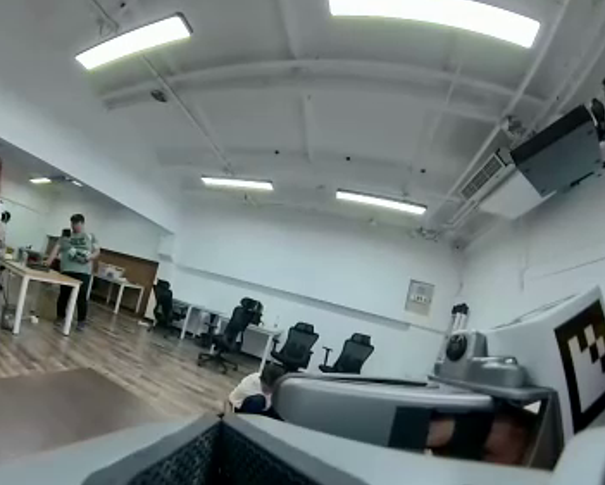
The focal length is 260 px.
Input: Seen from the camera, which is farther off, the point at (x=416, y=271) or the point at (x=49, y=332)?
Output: point at (x=416, y=271)
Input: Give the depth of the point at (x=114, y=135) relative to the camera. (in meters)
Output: 3.19
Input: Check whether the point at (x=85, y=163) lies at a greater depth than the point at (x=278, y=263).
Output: Nope.
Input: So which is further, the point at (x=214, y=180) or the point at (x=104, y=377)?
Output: point at (x=214, y=180)
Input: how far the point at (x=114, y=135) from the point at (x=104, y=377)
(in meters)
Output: 3.99
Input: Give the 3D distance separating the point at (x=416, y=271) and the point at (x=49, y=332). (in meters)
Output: 5.59
